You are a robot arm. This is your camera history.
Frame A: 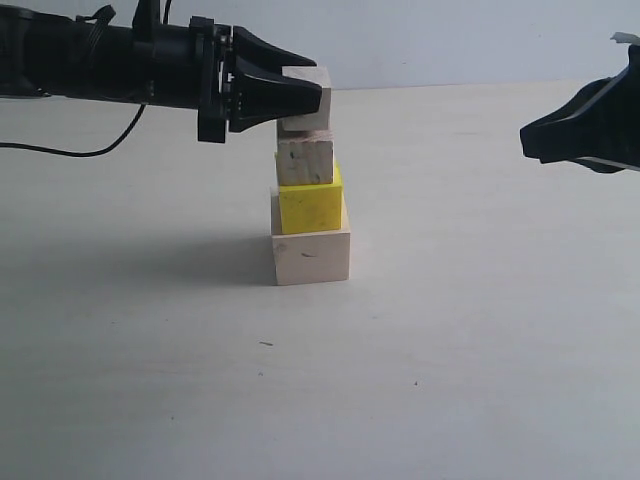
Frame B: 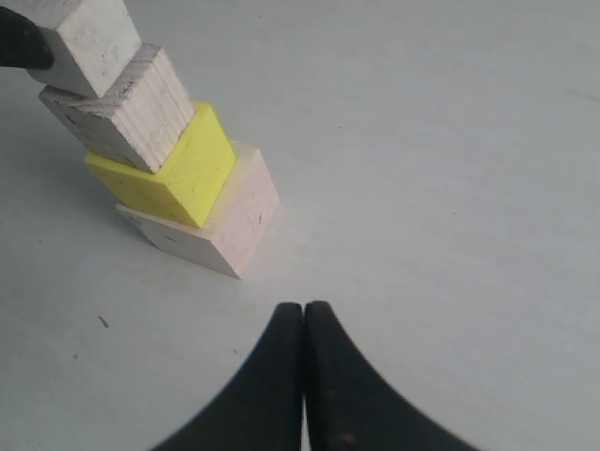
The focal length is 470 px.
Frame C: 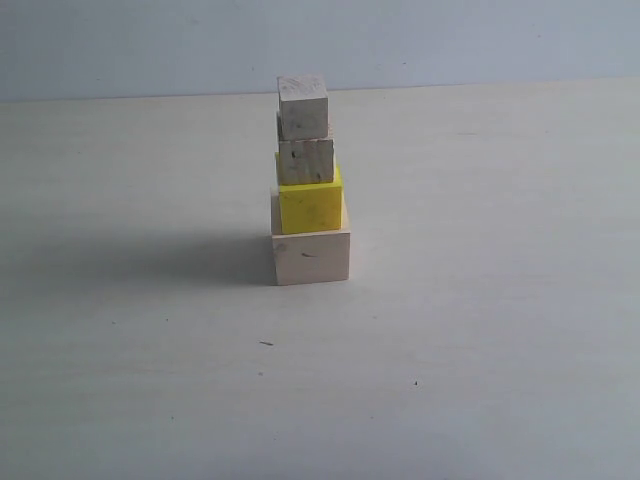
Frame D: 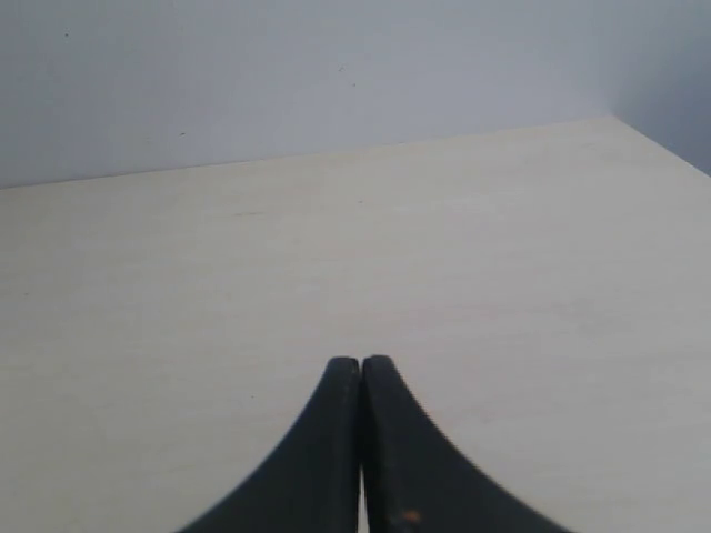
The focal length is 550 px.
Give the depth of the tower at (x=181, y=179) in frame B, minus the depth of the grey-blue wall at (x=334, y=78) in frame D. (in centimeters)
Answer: -36.2 centimeters
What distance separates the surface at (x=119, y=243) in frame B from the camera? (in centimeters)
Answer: 42.3 centimeters
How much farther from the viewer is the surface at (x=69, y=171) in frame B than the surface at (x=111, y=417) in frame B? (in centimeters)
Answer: 11.4 centimeters
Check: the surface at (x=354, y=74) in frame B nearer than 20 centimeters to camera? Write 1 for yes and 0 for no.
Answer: 0
